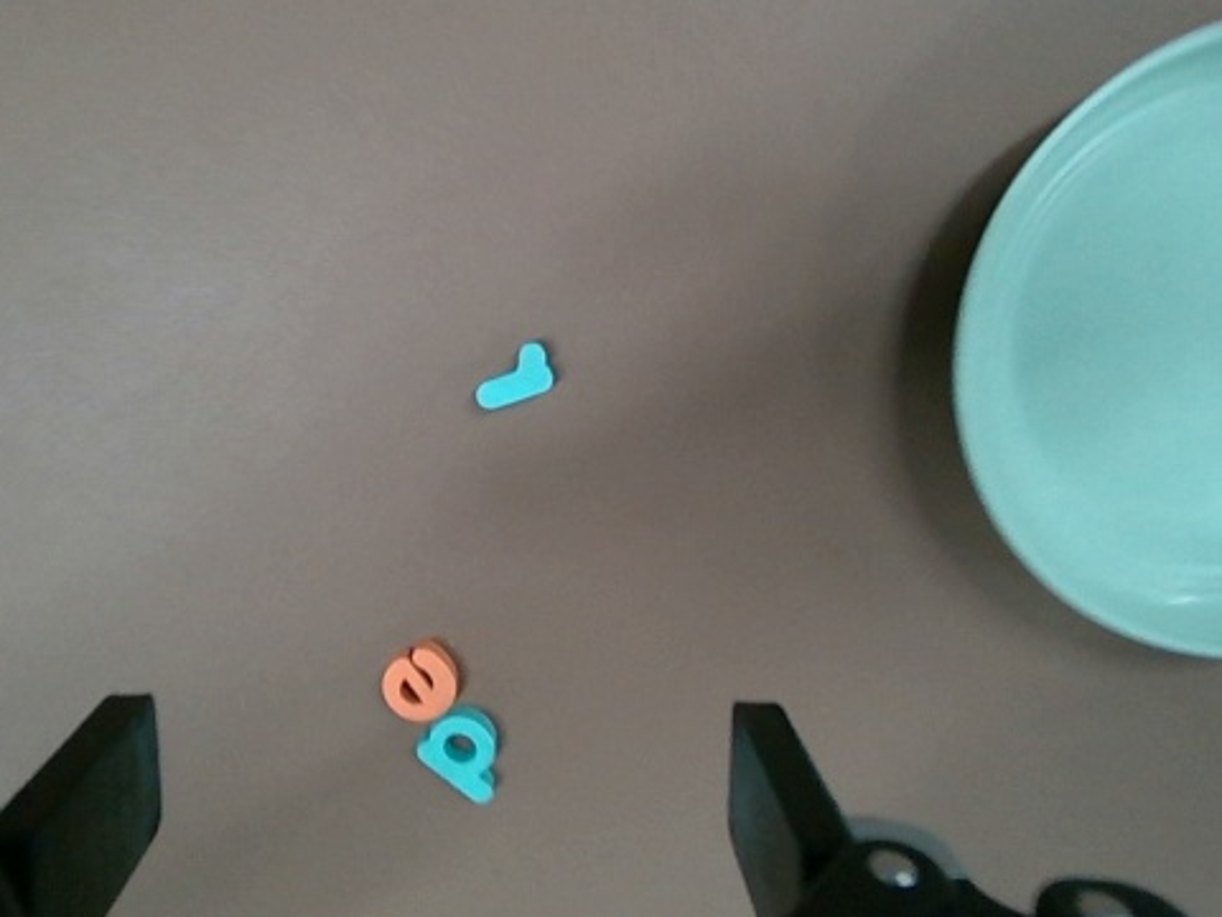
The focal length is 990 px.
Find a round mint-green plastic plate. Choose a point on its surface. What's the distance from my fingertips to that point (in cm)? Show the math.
Where the fingertips would meet: at (453, 724), depth ≈ 16.4 cm
Round mint-green plastic plate: at (1141, 317), depth ≈ 31.5 cm
Forward = object depth - fingertip depth = 31.5 - 16.4 = 15.1 cm
Right of the fingertips ≈ 21.2 cm
Down from the fingertips ≈ -7.5 cm
Total distance = sqrt(forward^2 + right^2 + down^2) = sqrt(15.1^2 + 21.2^2 + (-7.5)^2) = 27.1 cm
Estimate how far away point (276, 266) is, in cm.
32.6
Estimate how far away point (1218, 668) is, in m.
0.336
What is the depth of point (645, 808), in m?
0.350
